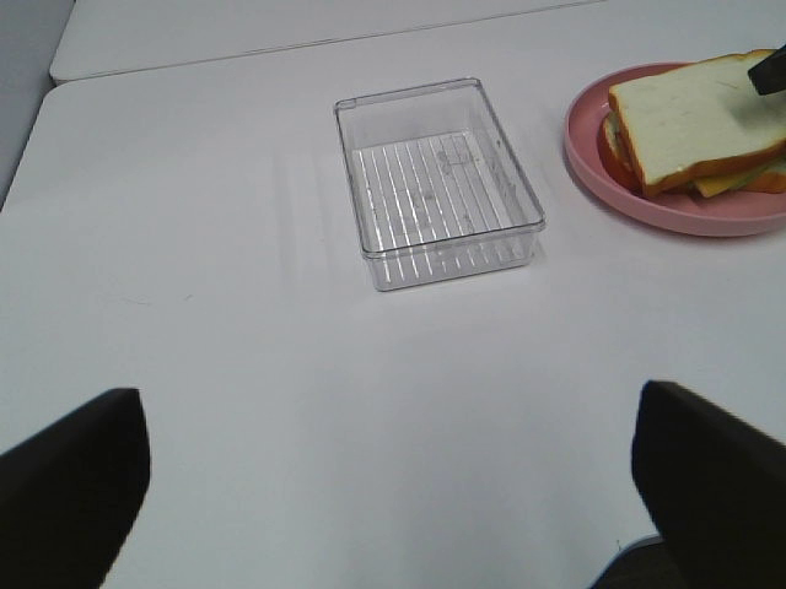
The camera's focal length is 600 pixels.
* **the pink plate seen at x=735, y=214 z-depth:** 47.4 cm
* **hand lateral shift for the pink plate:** 27.2 cm to the right
